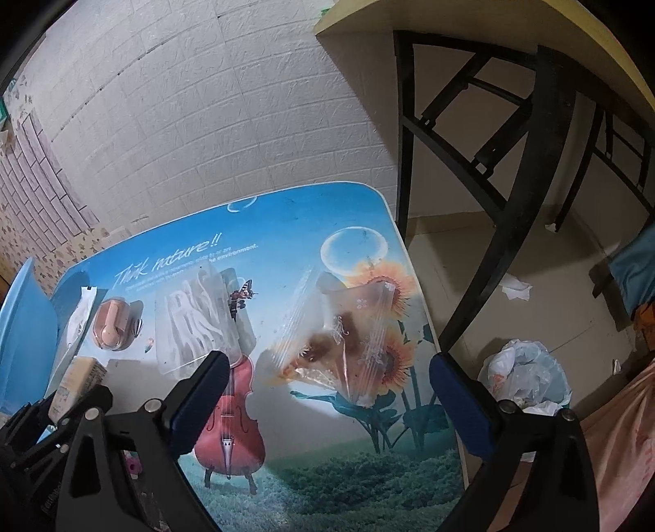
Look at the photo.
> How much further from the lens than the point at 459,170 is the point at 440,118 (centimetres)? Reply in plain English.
Just about 21.8 cm.
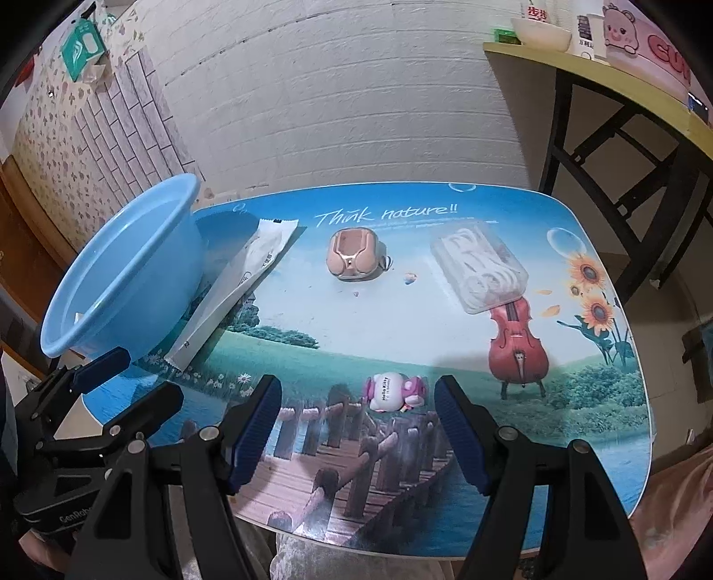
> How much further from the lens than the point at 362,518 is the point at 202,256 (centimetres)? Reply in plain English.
Just about 14.0 cm.
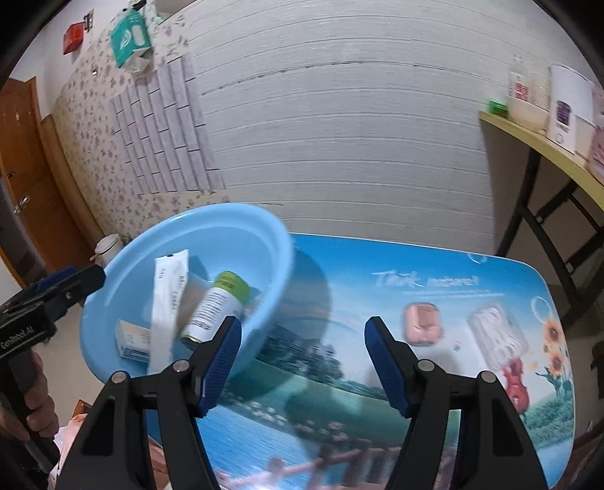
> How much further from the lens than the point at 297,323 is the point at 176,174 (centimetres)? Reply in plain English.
Just about 64.2 cm.
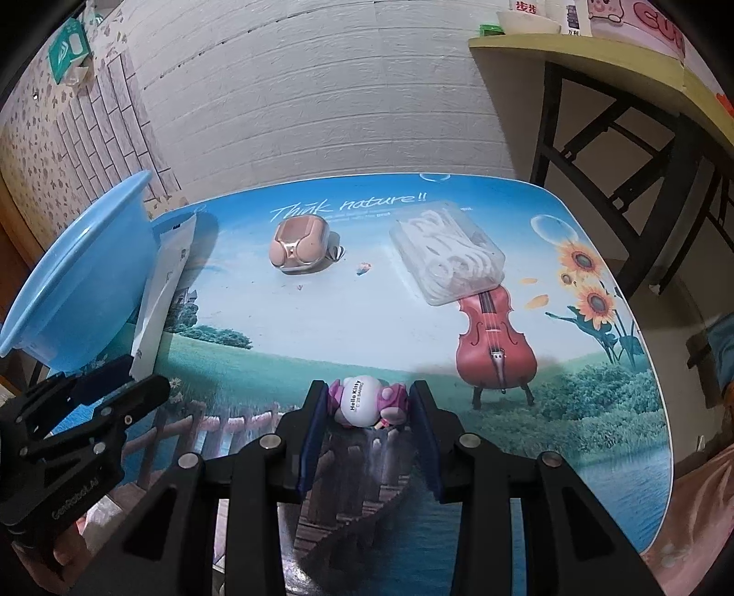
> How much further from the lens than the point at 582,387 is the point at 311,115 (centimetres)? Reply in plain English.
Just about 45.3 cm.
